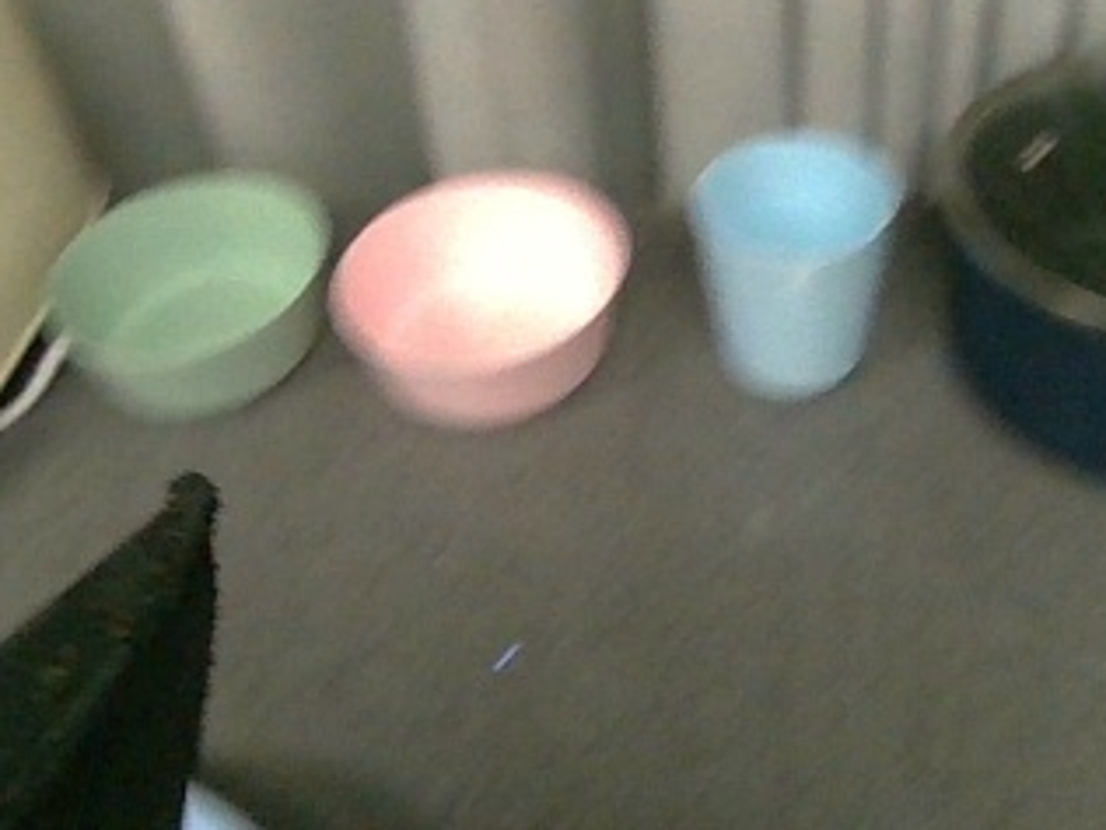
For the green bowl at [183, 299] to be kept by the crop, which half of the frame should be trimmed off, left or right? Right.
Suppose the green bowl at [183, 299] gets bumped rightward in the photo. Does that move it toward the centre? Yes.
